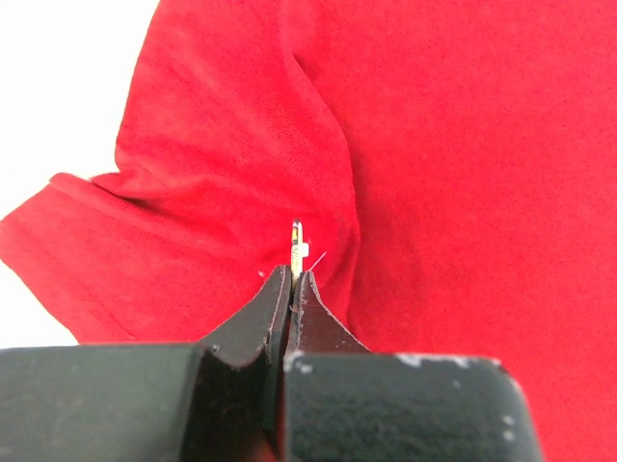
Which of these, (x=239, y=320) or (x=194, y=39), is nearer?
(x=239, y=320)

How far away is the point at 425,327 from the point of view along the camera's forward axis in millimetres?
237

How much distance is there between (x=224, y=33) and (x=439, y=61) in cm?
12.6

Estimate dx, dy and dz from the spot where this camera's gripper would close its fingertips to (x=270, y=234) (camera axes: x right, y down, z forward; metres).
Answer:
(-0.017, -0.018, 0.087)

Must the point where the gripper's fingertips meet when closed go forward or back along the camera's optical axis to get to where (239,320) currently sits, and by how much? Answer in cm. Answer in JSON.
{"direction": "back", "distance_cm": 5.8}

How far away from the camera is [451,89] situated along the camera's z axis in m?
0.22

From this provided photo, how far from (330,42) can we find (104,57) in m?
0.14

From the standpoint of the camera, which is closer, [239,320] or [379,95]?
[239,320]

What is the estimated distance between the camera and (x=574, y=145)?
0.22 m

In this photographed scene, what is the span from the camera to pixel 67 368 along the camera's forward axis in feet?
0.11

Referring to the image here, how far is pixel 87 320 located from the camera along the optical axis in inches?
9.86

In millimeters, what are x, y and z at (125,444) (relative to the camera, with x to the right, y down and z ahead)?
(-14, 16, 29)

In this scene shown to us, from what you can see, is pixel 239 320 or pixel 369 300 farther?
pixel 369 300

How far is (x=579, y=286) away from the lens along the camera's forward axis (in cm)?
22.7

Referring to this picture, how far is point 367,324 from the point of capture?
0.786 feet

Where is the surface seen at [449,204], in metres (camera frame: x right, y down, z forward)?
(0.086, -0.018, 0.226)

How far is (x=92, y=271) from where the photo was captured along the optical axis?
0.806ft

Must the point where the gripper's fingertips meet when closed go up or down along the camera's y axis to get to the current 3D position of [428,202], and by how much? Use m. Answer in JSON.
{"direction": "up", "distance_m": 0.037}

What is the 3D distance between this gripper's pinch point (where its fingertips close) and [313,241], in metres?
0.08

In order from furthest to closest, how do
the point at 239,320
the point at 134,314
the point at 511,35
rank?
the point at 134,314 → the point at 511,35 → the point at 239,320

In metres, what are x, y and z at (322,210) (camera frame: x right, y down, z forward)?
(0.010, -0.015, 0.229)

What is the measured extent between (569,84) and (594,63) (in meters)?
0.02

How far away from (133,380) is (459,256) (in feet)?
0.74

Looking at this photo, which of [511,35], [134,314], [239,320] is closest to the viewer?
[239,320]

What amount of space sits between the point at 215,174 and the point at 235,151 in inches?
0.75

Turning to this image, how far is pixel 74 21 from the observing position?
22.4 cm
